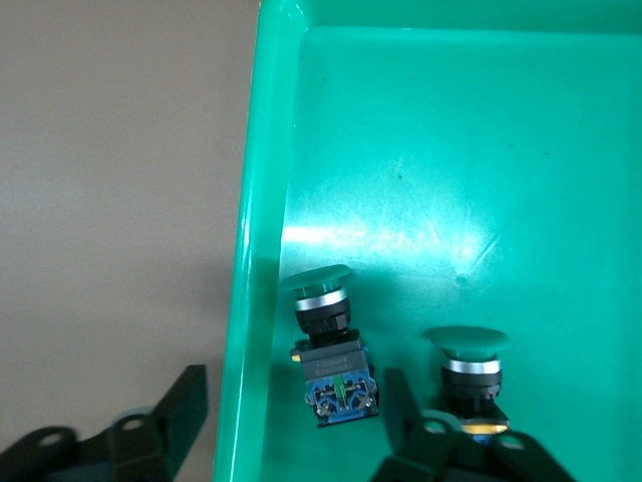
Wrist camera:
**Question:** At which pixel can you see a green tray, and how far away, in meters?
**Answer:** (257, 300), 0.217 m

